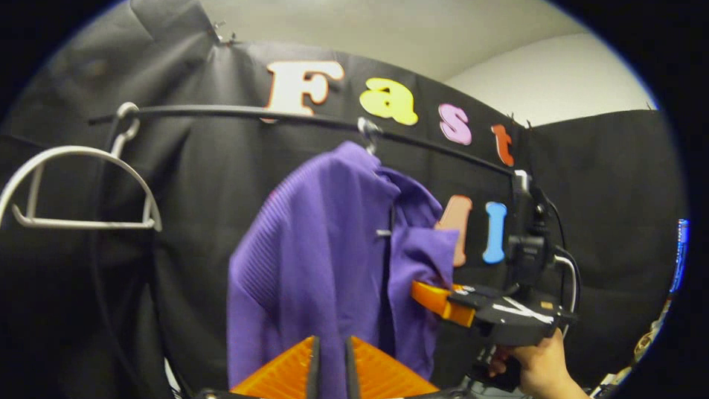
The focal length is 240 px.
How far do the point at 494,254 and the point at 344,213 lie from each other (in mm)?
914

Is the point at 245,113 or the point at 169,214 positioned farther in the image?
the point at 169,214

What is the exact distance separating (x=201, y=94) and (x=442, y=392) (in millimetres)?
875

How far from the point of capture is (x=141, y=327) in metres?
0.330

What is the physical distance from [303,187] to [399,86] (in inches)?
35.56

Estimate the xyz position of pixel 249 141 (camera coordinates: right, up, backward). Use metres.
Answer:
(-0.295, 0.197, -0.621)

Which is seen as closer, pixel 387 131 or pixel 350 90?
pixel 387 131

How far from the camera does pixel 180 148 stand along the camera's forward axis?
19.89 inches

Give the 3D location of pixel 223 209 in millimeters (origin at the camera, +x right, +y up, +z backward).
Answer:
(-342, -22, -556)

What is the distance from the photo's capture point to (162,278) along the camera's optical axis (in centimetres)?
43.6

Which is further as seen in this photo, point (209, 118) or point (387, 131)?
point (209, 118)

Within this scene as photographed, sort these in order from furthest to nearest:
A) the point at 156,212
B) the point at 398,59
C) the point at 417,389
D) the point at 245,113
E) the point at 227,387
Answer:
the point at 398,59, the point at 227,387, the point at 156,212, the point at 245,113, the point at 417,389

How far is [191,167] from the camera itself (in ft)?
1.740

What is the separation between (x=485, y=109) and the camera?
1.081 m

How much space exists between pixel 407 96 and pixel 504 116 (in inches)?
30.21

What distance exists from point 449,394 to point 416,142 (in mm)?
382

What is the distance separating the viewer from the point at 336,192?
204mm

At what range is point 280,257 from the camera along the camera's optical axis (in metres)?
0.150

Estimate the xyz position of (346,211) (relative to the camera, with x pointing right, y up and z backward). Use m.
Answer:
(-0.007, -0.012, -0.210)

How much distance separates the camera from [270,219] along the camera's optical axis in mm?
148

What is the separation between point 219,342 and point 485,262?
98.8cm

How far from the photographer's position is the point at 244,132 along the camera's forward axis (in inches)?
24.37

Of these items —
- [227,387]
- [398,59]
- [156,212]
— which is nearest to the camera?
[156,212]
